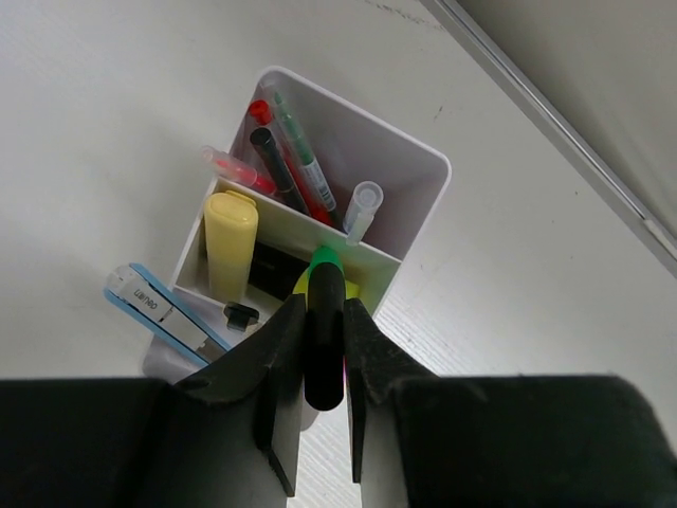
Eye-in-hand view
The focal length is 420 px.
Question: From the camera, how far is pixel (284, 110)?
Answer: 17.8 cm

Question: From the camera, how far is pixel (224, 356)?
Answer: 9.2 cm

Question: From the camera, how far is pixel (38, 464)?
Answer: 3.1 cm

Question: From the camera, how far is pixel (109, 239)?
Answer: 26.7 cm

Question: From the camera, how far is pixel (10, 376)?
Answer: 24.3 cm

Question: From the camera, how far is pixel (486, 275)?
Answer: 34.0 cm

